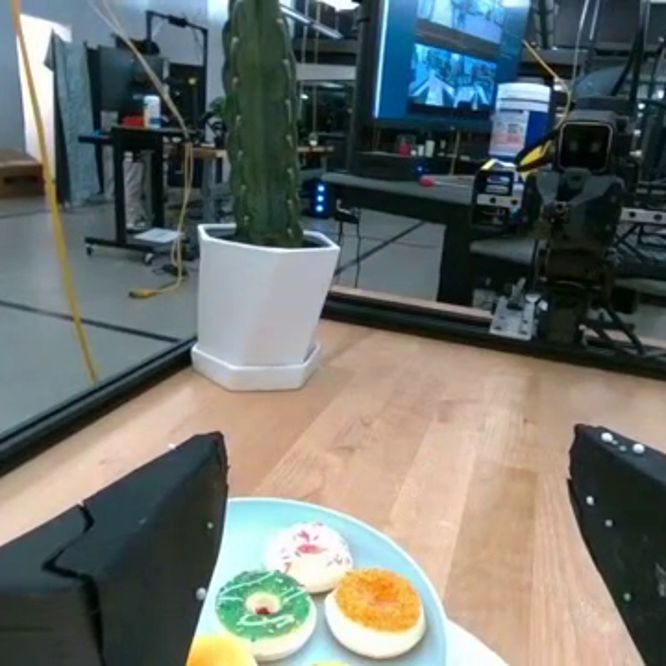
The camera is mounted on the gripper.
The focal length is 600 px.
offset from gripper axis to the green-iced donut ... 47 mm left / 169 mm down
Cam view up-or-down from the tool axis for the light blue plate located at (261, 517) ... down
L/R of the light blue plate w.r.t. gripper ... left
